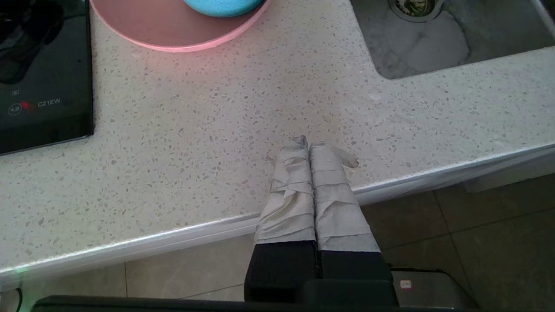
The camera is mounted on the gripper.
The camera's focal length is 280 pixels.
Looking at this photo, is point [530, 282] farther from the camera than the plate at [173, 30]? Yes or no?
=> yes
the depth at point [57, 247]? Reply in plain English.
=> 253 millimeters, roughly.
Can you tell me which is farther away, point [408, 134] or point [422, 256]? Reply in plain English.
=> Point [422, 256] sits farther back.
